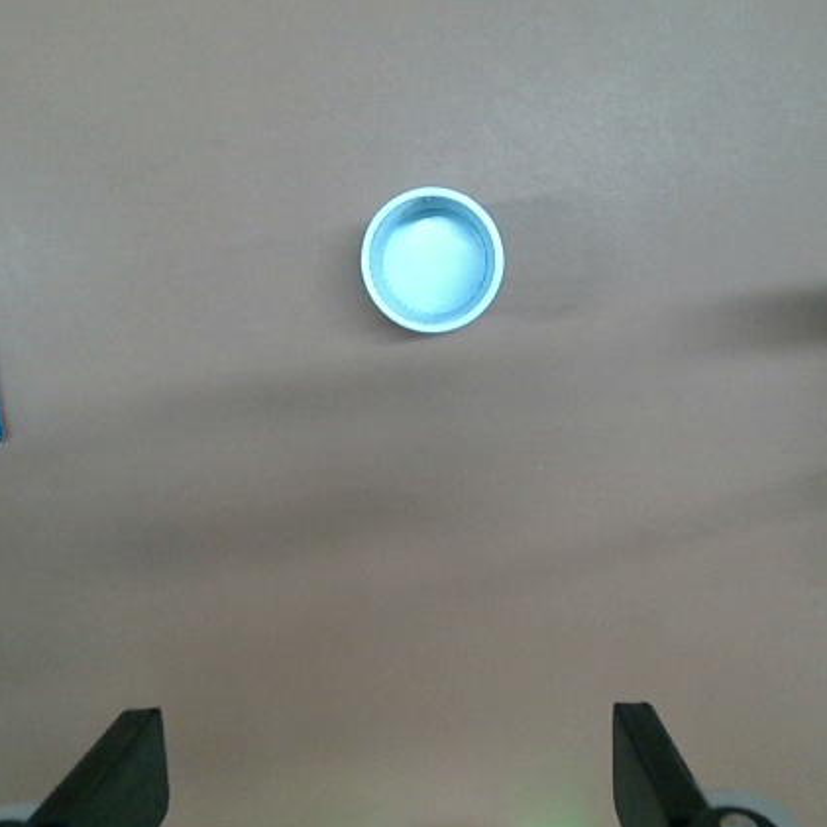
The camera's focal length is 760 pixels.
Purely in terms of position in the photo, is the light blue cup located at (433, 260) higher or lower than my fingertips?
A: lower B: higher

B

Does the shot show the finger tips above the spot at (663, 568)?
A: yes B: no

B

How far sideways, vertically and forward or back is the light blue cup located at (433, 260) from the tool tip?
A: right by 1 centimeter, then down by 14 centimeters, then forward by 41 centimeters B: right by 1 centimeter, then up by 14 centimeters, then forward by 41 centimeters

B

